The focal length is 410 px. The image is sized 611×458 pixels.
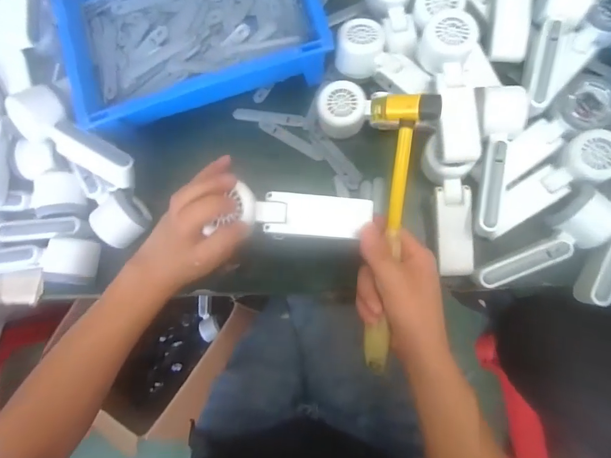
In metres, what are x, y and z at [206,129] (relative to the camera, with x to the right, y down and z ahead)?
(-0.125, -0.125, 0.516)

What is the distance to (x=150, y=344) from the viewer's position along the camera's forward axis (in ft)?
3.401

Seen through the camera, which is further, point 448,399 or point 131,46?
point 131,46

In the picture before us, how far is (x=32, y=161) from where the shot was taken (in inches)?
19.48

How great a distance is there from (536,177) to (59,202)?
569 mm

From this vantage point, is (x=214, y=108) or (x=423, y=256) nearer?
(x=423, y=256)

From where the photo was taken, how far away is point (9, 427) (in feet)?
1.166

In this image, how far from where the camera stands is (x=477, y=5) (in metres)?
0.489

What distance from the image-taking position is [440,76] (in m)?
0.448

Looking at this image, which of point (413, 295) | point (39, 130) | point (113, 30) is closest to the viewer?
point (413, 295)

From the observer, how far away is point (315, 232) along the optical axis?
390mm

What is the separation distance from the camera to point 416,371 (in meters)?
0.394

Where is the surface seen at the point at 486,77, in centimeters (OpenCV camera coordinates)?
(21.5, -18.0, 48.7)

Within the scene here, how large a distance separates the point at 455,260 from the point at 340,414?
0.901 ft

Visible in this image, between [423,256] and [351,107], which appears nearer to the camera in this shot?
[423,256]

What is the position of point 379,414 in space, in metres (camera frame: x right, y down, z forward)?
(0.099, 0.249, 0.552)

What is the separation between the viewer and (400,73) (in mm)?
475

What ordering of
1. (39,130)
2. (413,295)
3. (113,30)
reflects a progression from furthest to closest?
1. (113,30)
2. (39,130)
3. (413,295)

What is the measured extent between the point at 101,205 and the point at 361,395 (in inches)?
16.54

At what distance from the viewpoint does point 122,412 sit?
998 millimetres

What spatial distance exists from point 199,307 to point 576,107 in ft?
2.826

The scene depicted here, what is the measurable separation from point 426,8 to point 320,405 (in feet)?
1.756

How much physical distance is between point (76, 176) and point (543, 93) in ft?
1.791
